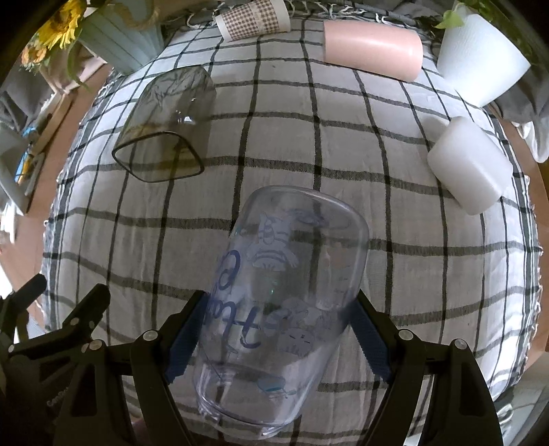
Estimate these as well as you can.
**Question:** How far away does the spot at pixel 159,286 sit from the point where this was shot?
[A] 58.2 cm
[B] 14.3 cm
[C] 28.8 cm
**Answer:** [B]

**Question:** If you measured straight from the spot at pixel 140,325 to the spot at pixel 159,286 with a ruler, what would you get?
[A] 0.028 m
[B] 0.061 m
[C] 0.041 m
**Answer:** [C]

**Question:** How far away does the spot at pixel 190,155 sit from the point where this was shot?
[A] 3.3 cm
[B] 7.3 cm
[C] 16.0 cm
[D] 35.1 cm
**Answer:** [C]

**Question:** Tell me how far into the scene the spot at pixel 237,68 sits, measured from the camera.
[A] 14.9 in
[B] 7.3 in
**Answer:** [B]

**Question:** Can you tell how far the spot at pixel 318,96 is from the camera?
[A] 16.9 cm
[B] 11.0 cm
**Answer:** [A]

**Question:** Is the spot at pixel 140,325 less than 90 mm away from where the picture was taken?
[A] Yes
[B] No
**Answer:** [B]

